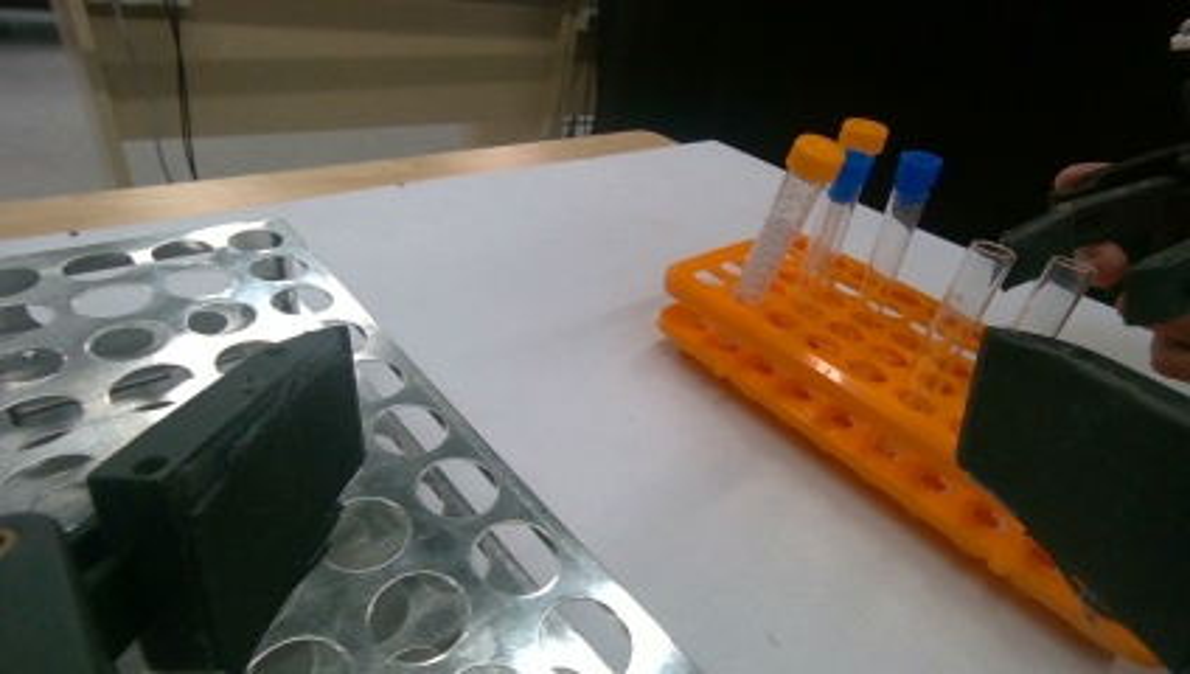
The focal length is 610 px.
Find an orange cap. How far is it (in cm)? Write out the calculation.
Pixel: (815, 155)
Edge pixels: (793, 146), (838, 169)
Size in the image = √((838 - 793)² + (169 - 146)²) = 51 px
Real size ≈ 2.0 cm
Depth = focal length · real size / size in the image = 610 · 2.0 / 51 = 23.9 cm
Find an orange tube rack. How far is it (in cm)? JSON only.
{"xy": [815, 358], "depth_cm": 26.5}
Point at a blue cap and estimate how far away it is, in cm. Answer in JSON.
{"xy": [857, 164], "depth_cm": 25.1}
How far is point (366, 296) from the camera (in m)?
0.333
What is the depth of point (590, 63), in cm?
184.6
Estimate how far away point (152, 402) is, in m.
0.152
